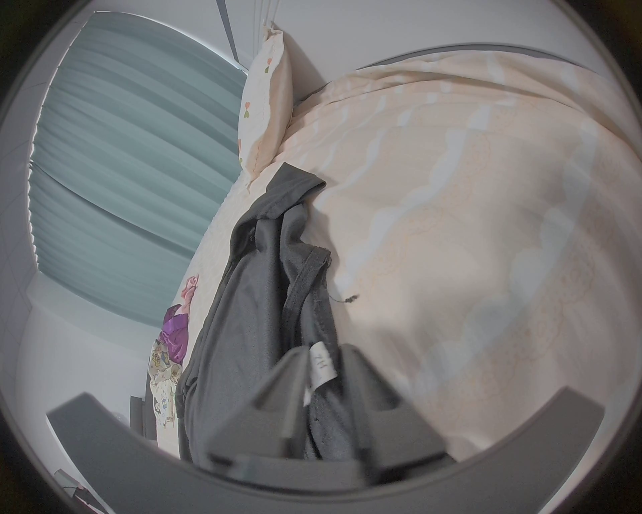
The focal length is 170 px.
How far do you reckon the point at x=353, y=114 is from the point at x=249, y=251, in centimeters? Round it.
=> 26 centimeters
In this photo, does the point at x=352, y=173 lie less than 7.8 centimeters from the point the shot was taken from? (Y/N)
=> N
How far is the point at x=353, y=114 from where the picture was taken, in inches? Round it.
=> Somewhere near 9 inches.
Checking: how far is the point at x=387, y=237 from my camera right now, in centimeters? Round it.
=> About 10 centimeters from the camera.
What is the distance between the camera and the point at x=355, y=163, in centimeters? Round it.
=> Somewhere near 16 centimeters.
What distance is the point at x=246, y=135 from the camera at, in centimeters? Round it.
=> It's 38 centimeters away.
